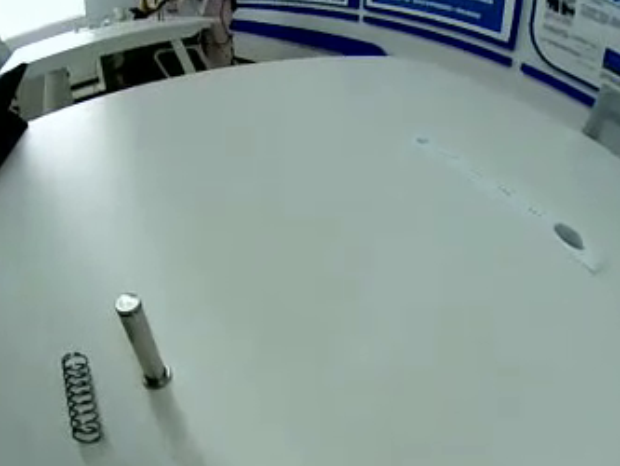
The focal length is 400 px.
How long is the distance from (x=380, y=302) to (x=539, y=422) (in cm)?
12.6

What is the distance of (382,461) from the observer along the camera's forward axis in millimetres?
161

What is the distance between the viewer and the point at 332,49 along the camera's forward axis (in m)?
2.996

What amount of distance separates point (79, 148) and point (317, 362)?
42.0 centimetres

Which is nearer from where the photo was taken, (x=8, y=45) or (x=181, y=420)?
(x=181, y=420)

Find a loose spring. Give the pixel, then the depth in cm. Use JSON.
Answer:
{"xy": [82, 396], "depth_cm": 16.5}

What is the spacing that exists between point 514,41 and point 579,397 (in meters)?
2.203

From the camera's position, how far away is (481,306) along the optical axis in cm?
25.3

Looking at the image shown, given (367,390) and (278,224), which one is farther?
(278,224)

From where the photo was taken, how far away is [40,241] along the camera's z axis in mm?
280

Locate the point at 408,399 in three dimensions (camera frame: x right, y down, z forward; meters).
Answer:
(0.055, 0.086, 0.191)

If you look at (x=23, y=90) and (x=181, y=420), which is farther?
(x=23, y=90)

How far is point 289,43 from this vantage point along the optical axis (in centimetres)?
338.2

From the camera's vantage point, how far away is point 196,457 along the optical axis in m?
0.155

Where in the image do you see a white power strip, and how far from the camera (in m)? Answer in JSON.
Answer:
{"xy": [498, 194], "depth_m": 0.395}

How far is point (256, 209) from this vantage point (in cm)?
32.3

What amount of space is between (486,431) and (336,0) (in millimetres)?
3206

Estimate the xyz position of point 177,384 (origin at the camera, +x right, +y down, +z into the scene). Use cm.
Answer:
(-6.9, 7.8, 18.6)

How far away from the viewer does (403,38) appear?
240.5cm
